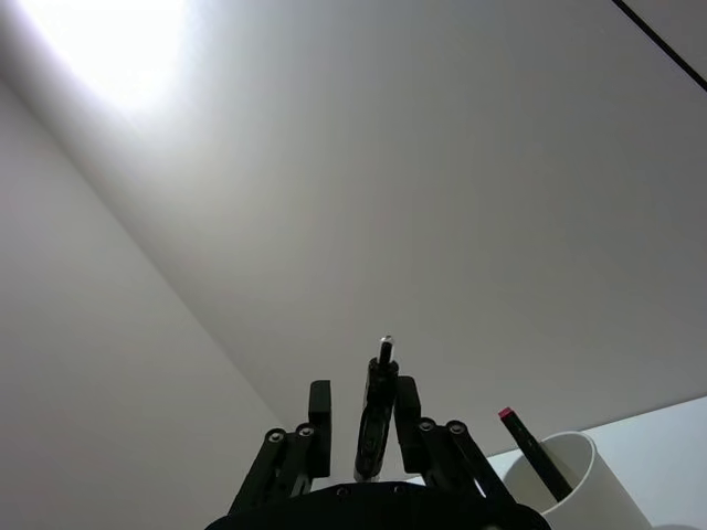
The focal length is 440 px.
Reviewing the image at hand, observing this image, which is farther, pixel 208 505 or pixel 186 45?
pixel 208 505

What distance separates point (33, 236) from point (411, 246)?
673 millimetres

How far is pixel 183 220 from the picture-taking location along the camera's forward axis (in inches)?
32.39

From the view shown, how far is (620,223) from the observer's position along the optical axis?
413 millimetres

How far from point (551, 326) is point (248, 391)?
0.614 meters

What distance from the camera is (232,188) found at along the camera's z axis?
70.6 centimetres

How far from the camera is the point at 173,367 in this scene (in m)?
0.813

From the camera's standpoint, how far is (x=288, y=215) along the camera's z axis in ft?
2.178

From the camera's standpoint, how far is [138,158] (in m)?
0.815

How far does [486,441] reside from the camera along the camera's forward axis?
630 millimetres

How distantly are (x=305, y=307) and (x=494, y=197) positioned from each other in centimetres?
37.9

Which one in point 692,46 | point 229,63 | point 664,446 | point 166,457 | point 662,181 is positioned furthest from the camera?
point 166,457

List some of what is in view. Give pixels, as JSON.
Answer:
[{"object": "red-capped dark marker", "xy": [529, 446]}]

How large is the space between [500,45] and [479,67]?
2.7cm

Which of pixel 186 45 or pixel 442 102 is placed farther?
pixel 186 45

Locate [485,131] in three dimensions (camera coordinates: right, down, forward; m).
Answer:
(0.141, -0.139, 0.450)

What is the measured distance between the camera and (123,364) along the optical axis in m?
0.765

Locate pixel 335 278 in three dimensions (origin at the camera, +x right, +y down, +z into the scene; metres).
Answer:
(-0.021, 0.020, 0.667)
